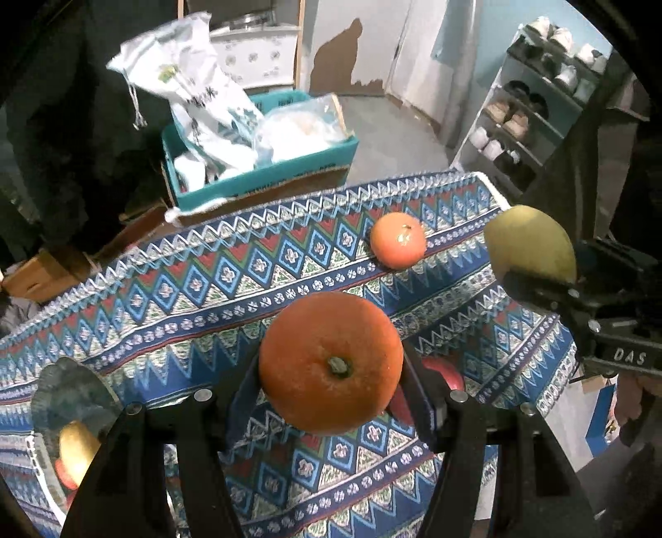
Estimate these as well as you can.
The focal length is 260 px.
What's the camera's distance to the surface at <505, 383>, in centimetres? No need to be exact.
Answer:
about 24 cm
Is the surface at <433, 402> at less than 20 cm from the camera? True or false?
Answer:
true
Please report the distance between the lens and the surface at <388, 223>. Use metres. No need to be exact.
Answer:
about 0.27 m
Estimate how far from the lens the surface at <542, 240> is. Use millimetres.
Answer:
about 111 mm
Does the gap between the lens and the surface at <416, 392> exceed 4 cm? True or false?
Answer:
true
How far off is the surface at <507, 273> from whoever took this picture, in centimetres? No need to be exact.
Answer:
about 12 cm
